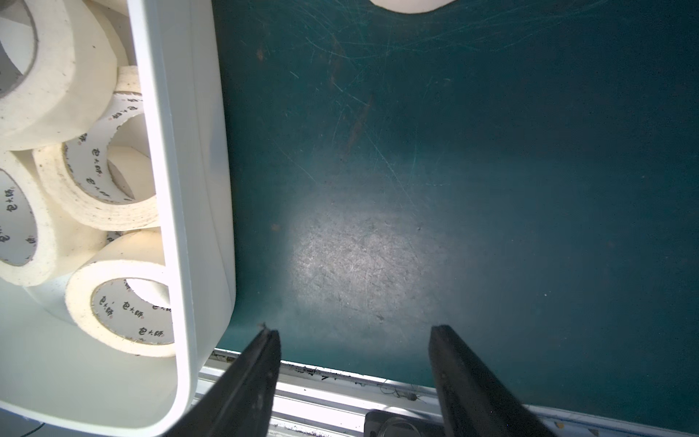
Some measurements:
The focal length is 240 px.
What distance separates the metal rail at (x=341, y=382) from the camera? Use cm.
25.8 centimeters
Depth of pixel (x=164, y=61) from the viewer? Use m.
0.137 meters
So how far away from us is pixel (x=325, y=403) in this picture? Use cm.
25.9 centimeters
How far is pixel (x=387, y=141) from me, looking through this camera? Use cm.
20.4 centimeters
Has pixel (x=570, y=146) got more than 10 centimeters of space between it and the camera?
Yes
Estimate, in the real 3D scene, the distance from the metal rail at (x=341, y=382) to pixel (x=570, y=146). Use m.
0.284 meters
